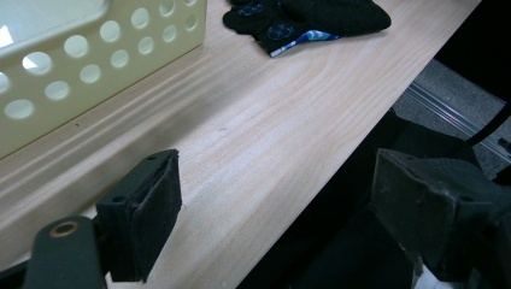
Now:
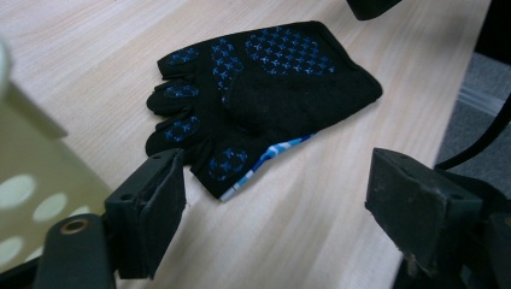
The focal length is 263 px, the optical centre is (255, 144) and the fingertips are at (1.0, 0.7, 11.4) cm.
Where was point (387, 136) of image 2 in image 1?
[388, 53]
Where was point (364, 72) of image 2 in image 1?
[380, 8]
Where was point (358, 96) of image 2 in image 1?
[373, 20]
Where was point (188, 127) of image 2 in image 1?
[255, 9]
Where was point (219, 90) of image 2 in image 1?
out of view
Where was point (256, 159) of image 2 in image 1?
[299, 35]
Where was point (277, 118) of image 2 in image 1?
[316, 14]
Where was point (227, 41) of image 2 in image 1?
out of view
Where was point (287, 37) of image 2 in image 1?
out of view
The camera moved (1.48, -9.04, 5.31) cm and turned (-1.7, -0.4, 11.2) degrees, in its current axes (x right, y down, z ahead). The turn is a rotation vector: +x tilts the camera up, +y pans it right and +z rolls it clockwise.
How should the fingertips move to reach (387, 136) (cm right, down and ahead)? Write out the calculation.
Match in image 1: (388, 53)
Lens distortion: small
Corrected for the turn = (388, 53) rotated by (1.7, 0.4, -11.2) degrees = (371, 19)
Disparity in y = 19 − 136 = -117 px
Pixels from centre = 19 − 144 = -125 px
Depth = (focal length × move down − pixels from centre × move ahead) ÷ disparity = (263 × (-9.04) − (-125) × 5.31) ÷ (-117) = (-2377.52 − (-663.75)) ÷ (-117) = -1713.77 ÷ (-117) = 14.6 cm
Right of the camera = (x − centre x) × depth ÷ focal length = (387 − 255) × 14.6 ÷ 263 = 7.3 cm
Down from the camera = (y − centre y) × depth ÷ focal length = (136 − 144) × 14.6 ÷ 263 = -0.4 cm
From the fingertips = (right, down, depth) − fingertips = (7.3, -0.4, 14.6) − (1.0, 0.7, 11.4) = (6.3, -1.1, 3.2) cm
Between the fingers? no
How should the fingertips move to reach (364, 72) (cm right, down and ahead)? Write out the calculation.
Match in image 1: (380, 8)
Lens distortion: small
Corrected for the turn = (380, 8) rotated by (1.7, 0.4, -11.2) degrees = (354, -25)
Disparity in y = -25 − 72 = -97 px
Pixels from centre = -25 − 144 = -169 px
Depth = (focal length × move down − pixels from centre × move ahead) ÷ disparity = (263 × (-9.04) − (-169) × 5.31) ÷ (-97) = (-2377.52 − (-897.39)) ÷ (-97) = -1480.13 ÷ (-97) = 15.3 cm
Right of the camera = (x − centre x) × depth ÷ focal length = (364 − 255) × 15.3 ÷ 263 = 6.3 cm
Down from the camera = (y − centre y) × depth ÷ focal length = (72 − 144) × 15.3 ÷ 263 = -4.2 cm
From the fingertips = (right, down, depth) − fingertips = (6.3, -4.2, 15.3) − (1.0, 0.7, 11.4) = (5.3, -4.9, 3.9) cm
Between the fingers? no
